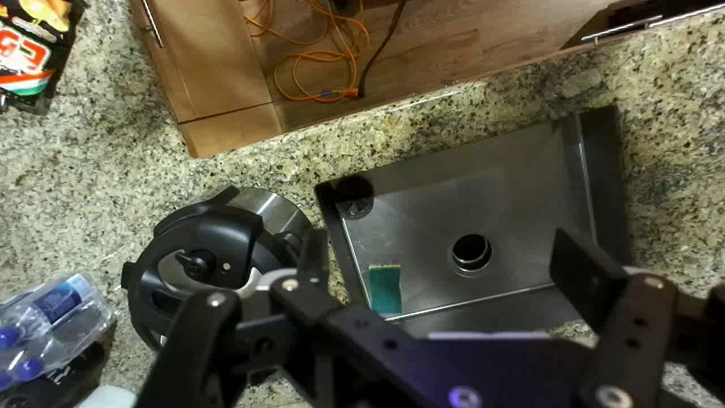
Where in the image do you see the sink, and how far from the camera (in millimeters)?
(510, 187), 855 mm
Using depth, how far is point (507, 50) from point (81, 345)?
1416 mm
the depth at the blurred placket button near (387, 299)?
not in the image
